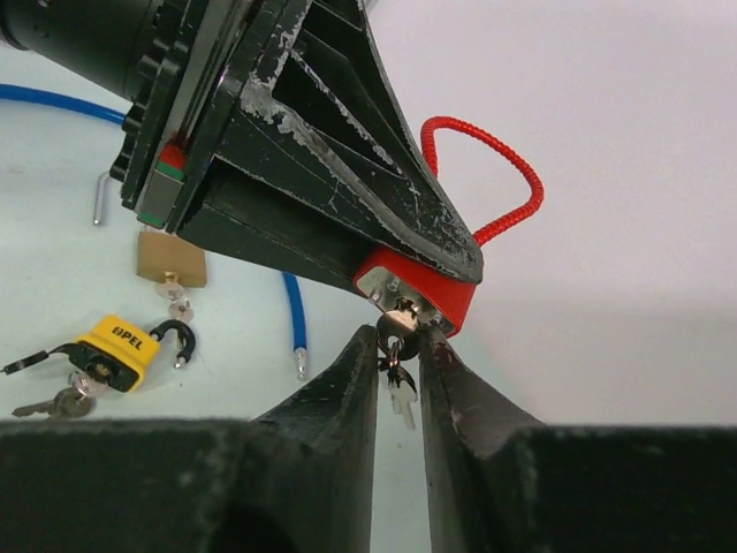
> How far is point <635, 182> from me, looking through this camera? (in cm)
about 55.7 centimeters
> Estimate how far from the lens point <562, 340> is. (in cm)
about 62.5 centimeters
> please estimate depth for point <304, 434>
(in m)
about 0.070 meters
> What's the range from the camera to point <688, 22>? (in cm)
about 50.9 centimeters
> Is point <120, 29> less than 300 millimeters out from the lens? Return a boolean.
true
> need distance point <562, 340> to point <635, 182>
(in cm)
about 21.2 centimeters
